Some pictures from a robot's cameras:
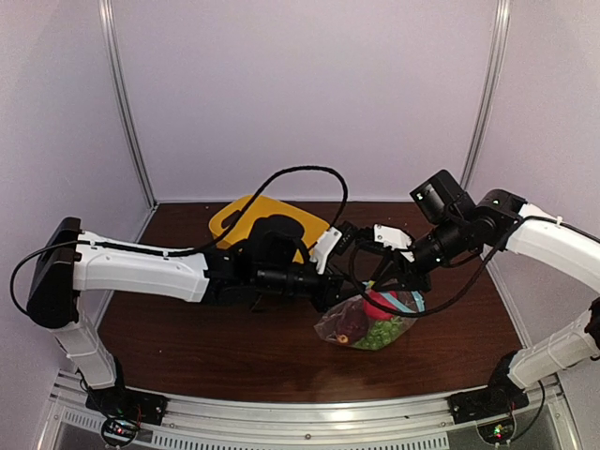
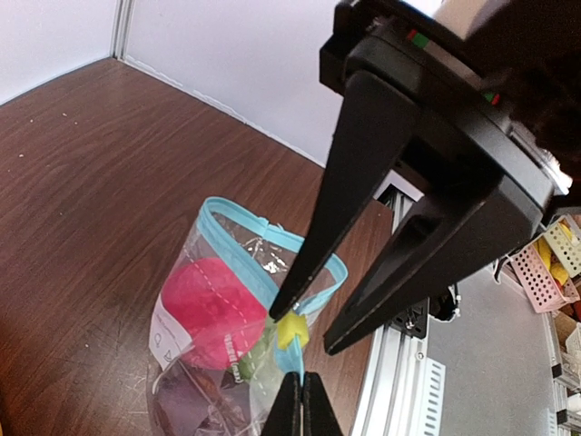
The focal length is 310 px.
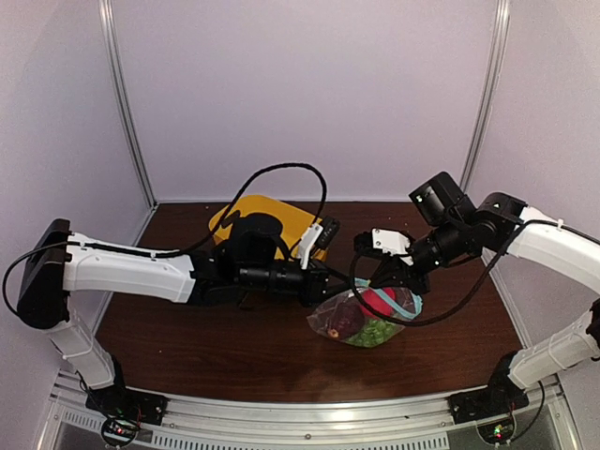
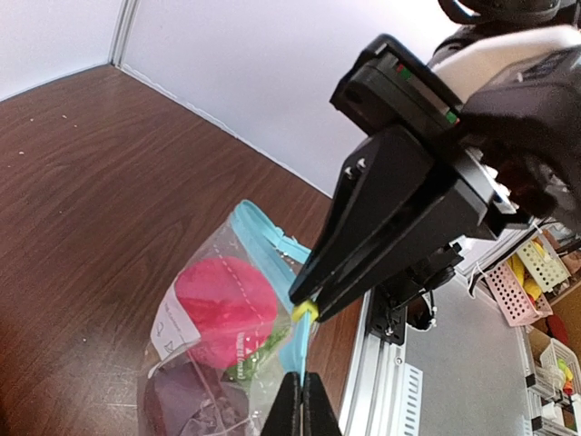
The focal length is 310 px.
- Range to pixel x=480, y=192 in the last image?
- 3.8 in.
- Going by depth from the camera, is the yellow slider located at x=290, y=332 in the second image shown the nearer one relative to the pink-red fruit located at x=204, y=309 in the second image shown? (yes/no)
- Yes.
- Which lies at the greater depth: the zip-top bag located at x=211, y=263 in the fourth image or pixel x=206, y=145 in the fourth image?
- Pixel x=206, y=145 in the fourth image.
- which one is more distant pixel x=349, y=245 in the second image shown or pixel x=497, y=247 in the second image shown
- Pixel x=349, y=245 in the second image shown.
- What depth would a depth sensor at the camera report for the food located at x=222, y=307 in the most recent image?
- 6.1 in.
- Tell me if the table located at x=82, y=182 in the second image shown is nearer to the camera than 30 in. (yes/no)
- Yes.
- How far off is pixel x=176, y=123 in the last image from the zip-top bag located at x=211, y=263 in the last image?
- 17.1 in.
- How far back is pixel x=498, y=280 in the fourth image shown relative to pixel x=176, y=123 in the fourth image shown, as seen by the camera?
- 6.5 in.
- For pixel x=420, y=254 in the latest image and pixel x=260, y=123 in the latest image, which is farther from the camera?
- Pixel x=260, y=123 in the latest image.
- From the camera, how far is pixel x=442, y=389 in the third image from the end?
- 13.6 in.
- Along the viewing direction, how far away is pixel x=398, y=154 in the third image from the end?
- 2.9 in.
